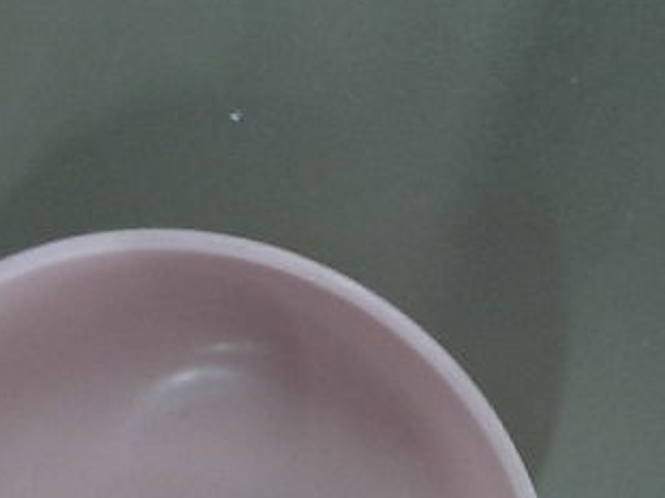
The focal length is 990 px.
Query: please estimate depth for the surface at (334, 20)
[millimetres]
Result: ~218 mm
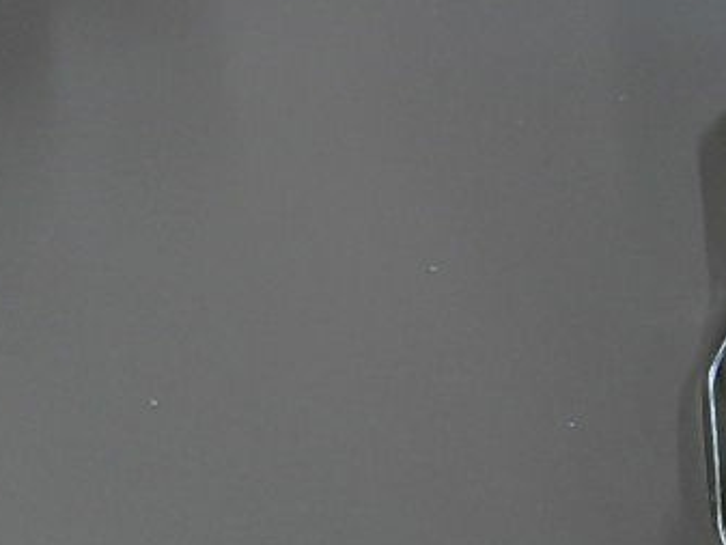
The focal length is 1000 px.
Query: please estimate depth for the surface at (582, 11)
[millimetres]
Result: ~339 mm
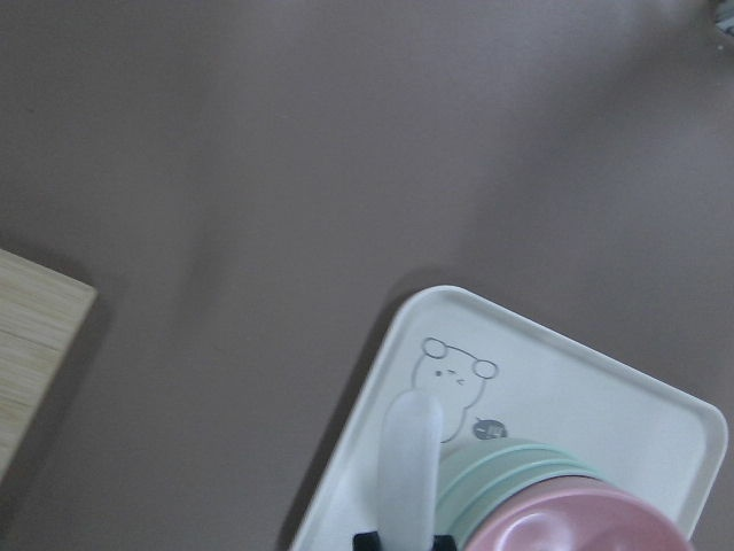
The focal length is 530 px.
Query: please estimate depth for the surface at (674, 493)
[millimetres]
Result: ~419 mm
